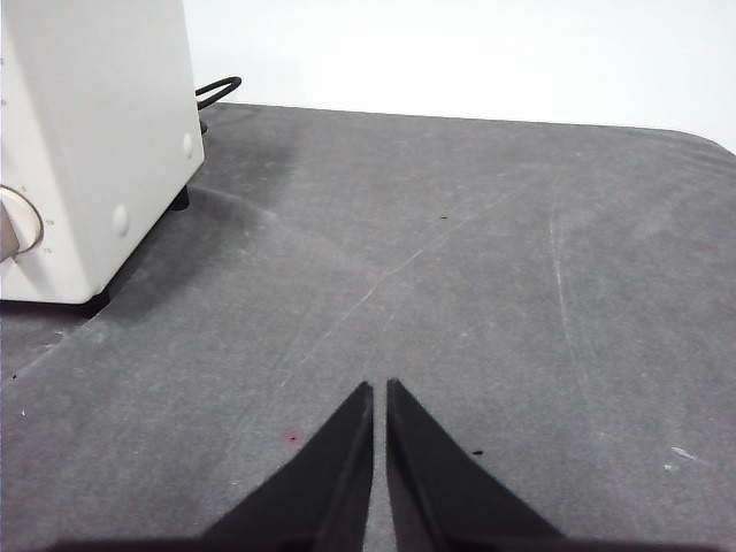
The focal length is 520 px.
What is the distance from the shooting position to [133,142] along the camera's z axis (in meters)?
0.312

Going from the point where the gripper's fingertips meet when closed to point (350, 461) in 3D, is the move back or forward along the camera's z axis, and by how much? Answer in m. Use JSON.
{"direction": "back", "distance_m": 0.039}

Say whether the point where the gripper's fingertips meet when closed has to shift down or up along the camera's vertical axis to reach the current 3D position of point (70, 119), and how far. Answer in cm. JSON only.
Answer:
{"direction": "up", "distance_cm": 10.3}

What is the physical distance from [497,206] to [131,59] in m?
0.312

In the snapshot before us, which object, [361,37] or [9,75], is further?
[361,37]

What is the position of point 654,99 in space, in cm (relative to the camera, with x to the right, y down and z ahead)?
(35.1, -22.1, 65.9)

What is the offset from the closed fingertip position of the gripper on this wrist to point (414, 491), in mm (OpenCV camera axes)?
(5, 4, -42)

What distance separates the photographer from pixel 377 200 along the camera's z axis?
1.545 feet

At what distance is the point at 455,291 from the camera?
0.360m

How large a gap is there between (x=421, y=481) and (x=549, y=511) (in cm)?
18.0

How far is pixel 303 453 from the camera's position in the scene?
0.087 meters

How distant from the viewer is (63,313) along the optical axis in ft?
1.029

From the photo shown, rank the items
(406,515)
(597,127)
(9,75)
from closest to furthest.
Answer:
(406,515)
(9,75)
(597,127)

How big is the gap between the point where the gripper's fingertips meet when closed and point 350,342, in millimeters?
188

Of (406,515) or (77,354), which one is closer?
(406,515)

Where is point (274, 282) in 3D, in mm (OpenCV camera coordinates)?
(-71, 6, 356)

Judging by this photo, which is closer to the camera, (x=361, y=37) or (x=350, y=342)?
(x=350, y=342)

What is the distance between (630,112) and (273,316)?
22.49 inches

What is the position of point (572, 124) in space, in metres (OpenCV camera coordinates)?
(0.259, -0.199, 0.693)

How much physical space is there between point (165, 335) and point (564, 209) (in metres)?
0.354

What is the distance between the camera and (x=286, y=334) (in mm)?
313

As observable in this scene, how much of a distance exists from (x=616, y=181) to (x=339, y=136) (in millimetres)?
307

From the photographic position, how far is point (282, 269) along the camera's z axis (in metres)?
0.369

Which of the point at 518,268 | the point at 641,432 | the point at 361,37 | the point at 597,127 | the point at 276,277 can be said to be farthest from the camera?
the point at 597,127

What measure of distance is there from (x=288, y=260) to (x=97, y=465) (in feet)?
0.606

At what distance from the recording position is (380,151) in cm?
57.1

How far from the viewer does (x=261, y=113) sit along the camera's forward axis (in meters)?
0.653
